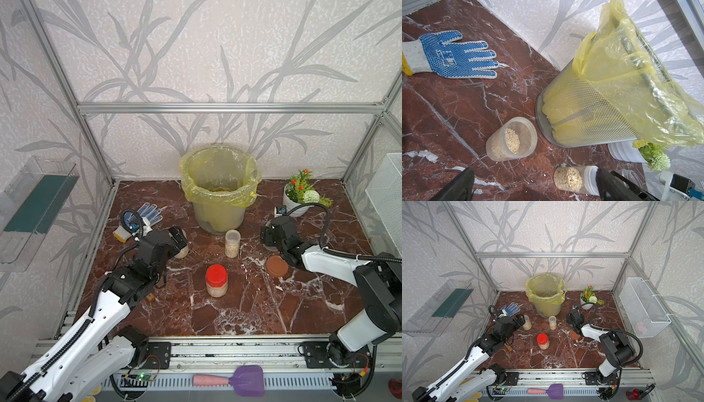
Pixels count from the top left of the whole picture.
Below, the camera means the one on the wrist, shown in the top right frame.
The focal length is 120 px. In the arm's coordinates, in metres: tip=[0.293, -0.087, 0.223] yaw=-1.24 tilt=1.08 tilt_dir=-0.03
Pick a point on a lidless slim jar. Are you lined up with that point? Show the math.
Lidless slim jar: pixel (511, 139)
Where the gripper would land if it went straight down: (480, 176)
Offset right in the image ≈ 0.040 m
Offset up in the image ≈ 0.065 m
Image right, in the arm's axes = (cos(yaw), sin(yaw)) = (cos(-1.24), sin(-1.24)) = (0.325, -0.946)
Image up, in the arm's axes = (-sin(yaw), cos(yaw)) = (0.946, 0.325)
Move = offset right × image right + offset up × image up = 0.040 × (0.325, -0.946) + 0.065 × (0.946, 0.325) = (0.074, -0.017) m
New position = tip + move = (0.293, -0.087) + (0.074, -0.017) = (0.367, -0.104) m
Distance to move = √(0.074² + (-0.017)²) = 0.076 m
Lined up (within 0.02 m)? 0.076 ≥ 0.02, so no
